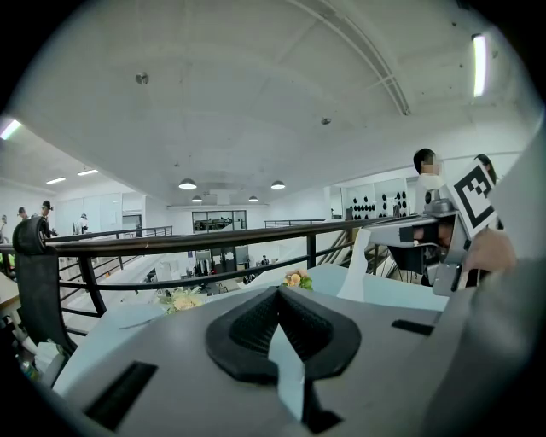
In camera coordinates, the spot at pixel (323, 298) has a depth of 76 millimeters.
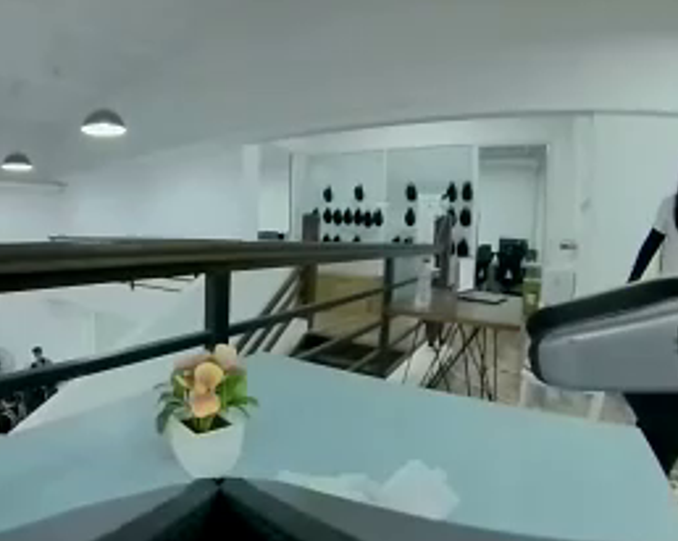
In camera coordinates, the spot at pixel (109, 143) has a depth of 4404 millimeters.
